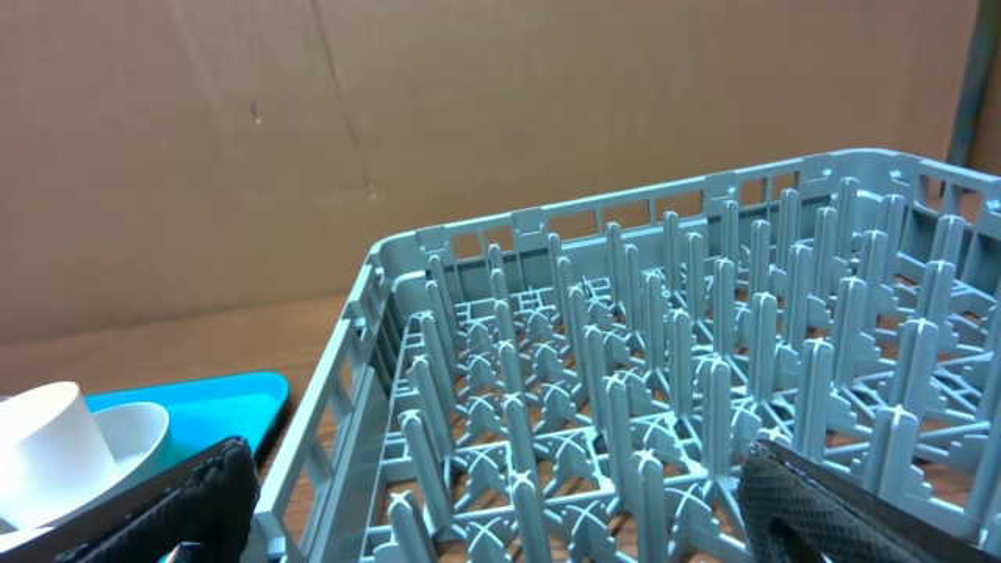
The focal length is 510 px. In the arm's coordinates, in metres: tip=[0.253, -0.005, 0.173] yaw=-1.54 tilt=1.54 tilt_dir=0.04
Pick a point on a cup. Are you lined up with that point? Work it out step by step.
Cup: at (38, 446)
Going straight down, the gripper lands: below the image
Gap right in the image ≈ -0.310 m
Gap up in the image ≈ 0.163 m
Image right, in the arm's axes = (cos(yaw), sin(yaw)) = (cos(-1.54), sin(-1.54)) = (0.031, -1.000)
Image up, in the arm's axes = (-sin(yaw), cos(yaw)) = (1.000, 0.031)
Move = gap right × image right + gap up × image up = -0.310 × (0.031, -1.000) + 0.163 × (1.000, 0.031) = (0.153, 0.315) m
New position = tip + move = (0.253, -0.005) + (0.153, 0.315) = (0.406, 0.310) m
Length of the move = √(0.153² + 0.315²) = 0.350 m
Lined up (within 0.02 m)? 0.350 ≥ 0.02, so no
